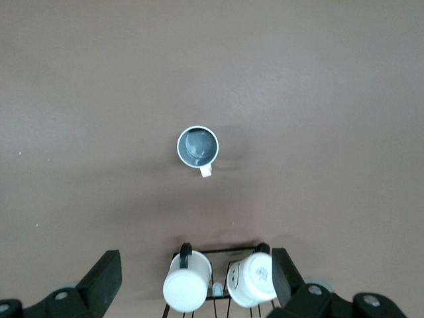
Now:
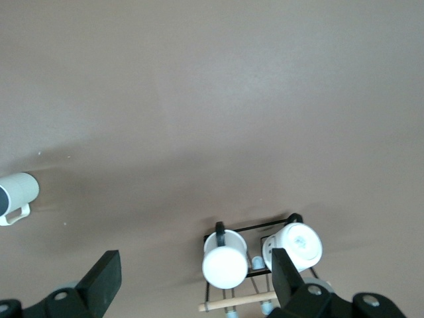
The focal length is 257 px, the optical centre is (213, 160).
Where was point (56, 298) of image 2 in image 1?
on the gripper
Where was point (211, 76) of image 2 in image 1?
[197, 98]
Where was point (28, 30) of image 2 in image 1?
[24, 32]
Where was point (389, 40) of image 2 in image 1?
[373, 84]
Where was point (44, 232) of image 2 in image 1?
[14, 231]
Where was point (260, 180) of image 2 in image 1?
[234, 205]
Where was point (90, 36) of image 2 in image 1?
[83, 46]
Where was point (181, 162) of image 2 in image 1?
[159, 178]
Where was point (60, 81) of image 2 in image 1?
[49, 85]
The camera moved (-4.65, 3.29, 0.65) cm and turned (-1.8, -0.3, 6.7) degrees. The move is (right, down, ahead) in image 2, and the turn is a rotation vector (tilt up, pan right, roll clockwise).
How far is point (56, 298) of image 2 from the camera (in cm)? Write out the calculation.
Same point in image 1: it moves with the camera, so can't triangulate
Estimated depth ≈ 10.1 cm
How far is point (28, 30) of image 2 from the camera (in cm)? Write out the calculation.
Same point in image 1: (24, 32)
Lens distortion: small
With the camera's turn undone = (24, 32) rotated by (1.8, 0.3, -6.7) degrees = (9, 46)
Shift in x = 9 − 28 = -19 px
Pixels from centre = 9 − 213 = -204 px
Depth = (focal length × move right − pixels from centre × move ahead) ÷ shift = (257 × (-4.65) − (-204) × 0.65) ÷ (-19) = (-1195.05 − (-132.6)) ÷ (-19) = -1062.45 ÷ (-19) = 55.9 cm
